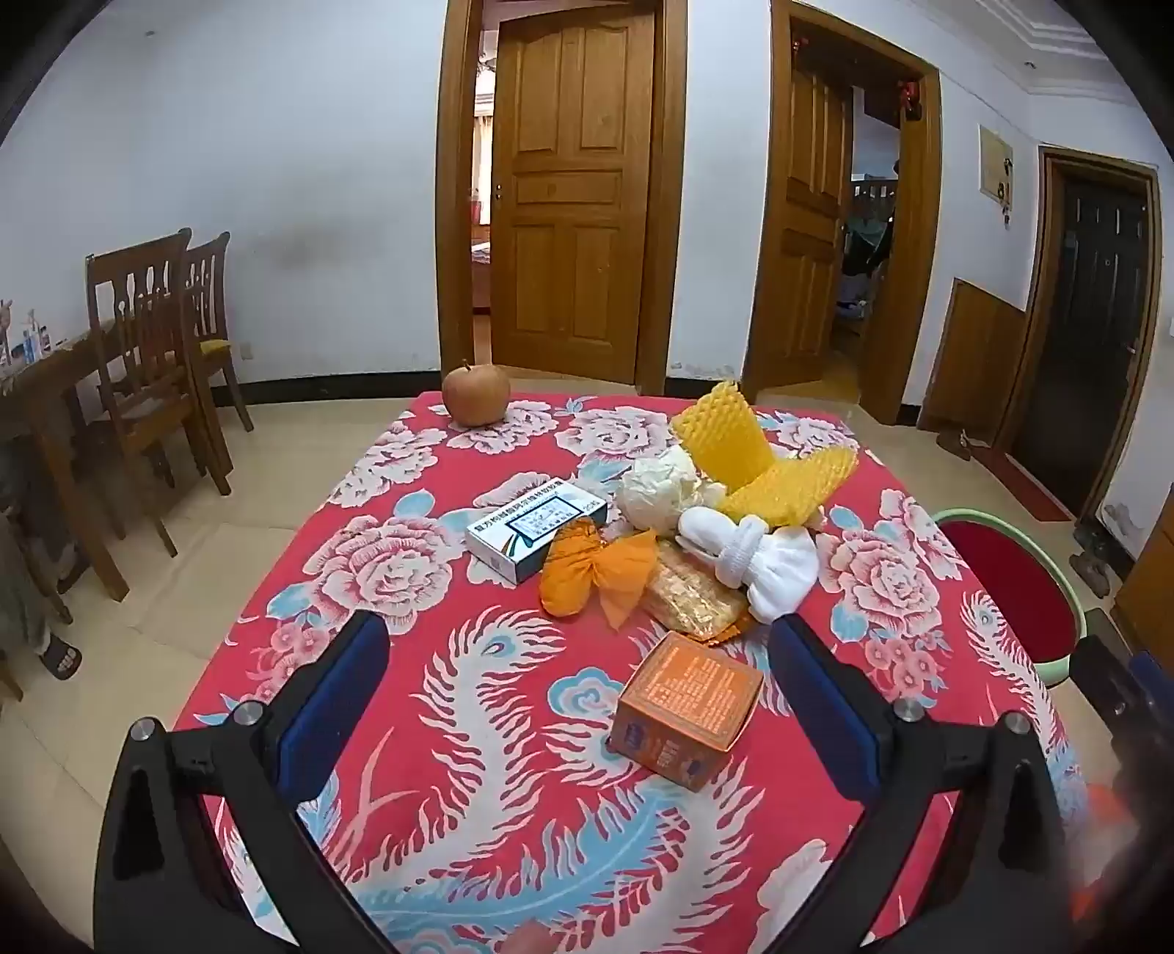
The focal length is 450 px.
Prompt: Using the orange crumpled wrapper as the baseline, is the orange box at (687, 709) farther from the camera or closer to it?
Response: Closer.

Prompt: What displacement of the gold snack packet at (694, 599), in camera-frame left/right, up/down and forward/back, would make it coincide with the apple at (475, 393)?
Response: Left by 16.7 centimetres; up by 15.3 centimetres; forward by 19.0 centimetres.

Prompt: Regarding the picture, is the white-blue medicine box at (536, 529) down or up from the orange box at (687, 709)?
Response: Up.

Prompt: In the wrist camera's frame, what's the left/right, up/down and forward/back translation from the white-blue medicine box at (536, 529) to the orange crumpled wrapper at (595, 573)?
Response: Right by 3.6 centimetres; down by 2.1 centimetres; back by 4.0 centimetres.

Prompt: Is the apple under 4 centimetres across?
Response: No.

Prompt: To get the orange box at (687, 709) over to the apple, would it have to go right or left in the image?
Response: Left.

